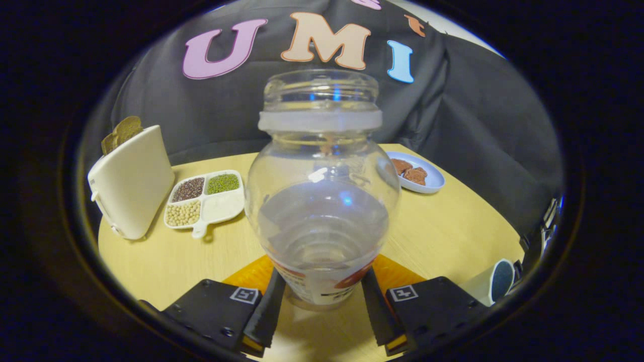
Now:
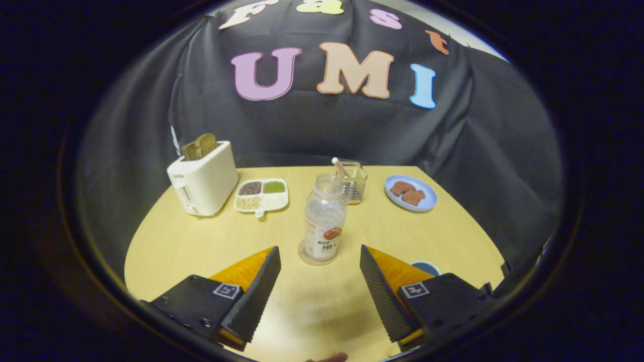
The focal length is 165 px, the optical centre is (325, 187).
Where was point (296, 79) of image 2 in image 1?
[255, 49]
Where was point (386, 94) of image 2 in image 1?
[362, 66]
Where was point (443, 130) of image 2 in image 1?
[422, 107]
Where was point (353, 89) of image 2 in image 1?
[324, 58]
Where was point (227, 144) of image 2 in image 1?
[154, 127]
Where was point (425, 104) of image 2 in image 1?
[404, 78]
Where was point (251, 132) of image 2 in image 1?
[196, 117]
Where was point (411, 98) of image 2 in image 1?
[389, 72]
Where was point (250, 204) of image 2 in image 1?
[187, 215]
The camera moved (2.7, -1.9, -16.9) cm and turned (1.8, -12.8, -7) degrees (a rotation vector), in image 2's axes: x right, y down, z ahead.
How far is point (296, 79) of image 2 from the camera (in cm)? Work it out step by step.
Match in image 1: (255, 49)
Lens distortion: too large to triangulate
Depth by eye ≈ 50.1 cm
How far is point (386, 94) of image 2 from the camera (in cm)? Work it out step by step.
Match in image 1: (362, 66)
Lens distortion: too large to triangulate
Depth by eye ≈ 58.0 cm
